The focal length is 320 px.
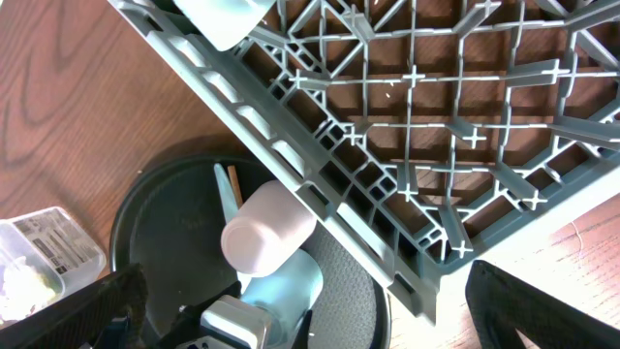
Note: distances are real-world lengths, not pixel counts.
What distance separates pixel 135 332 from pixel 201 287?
344mm

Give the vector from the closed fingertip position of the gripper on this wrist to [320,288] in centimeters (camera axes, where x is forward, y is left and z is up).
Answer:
(25.2, -1.5, -9.2)

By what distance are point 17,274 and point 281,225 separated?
0.467 metres

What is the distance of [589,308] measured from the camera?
0.931ft

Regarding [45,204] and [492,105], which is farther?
[45,204]

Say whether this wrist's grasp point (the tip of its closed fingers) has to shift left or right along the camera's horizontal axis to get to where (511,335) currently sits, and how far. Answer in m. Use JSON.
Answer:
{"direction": "right", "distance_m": 0.055}

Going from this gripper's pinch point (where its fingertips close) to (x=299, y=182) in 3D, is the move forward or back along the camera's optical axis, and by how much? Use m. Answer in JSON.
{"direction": "forward", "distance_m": 0.134}

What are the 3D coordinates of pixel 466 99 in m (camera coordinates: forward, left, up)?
(0.268, -0.137, 0.063)

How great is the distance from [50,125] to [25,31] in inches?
4.55

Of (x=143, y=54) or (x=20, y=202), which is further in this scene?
(x=20, y=202)

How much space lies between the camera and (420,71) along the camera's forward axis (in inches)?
10.72

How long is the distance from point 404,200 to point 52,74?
17.65 inches

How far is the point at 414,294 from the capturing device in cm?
24.0

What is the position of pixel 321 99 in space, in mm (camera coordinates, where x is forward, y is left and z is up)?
(294, -13, 69)

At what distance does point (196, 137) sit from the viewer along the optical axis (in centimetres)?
35.6

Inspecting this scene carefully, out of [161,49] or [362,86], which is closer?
[161,49]

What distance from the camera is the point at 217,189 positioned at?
36.0 cm

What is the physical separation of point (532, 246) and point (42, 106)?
0.589 meters

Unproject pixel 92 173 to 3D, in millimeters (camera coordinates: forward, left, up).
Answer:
(413, 285, 0)

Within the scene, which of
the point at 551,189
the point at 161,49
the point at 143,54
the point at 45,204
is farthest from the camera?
the point at 45,204

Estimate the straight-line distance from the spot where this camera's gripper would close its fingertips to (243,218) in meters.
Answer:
0.177

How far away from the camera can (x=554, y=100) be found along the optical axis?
0.252m

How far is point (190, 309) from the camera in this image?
21.0 cm

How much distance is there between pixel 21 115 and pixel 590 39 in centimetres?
62.7

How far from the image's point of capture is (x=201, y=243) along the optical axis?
1.267 ft

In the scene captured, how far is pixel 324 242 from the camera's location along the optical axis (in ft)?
1.113

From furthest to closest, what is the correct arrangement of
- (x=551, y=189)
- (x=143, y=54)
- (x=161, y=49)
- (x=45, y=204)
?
(x=45, y=204) > (x=143, y=54) > (x=551, y=189) > (x=161, y=49)
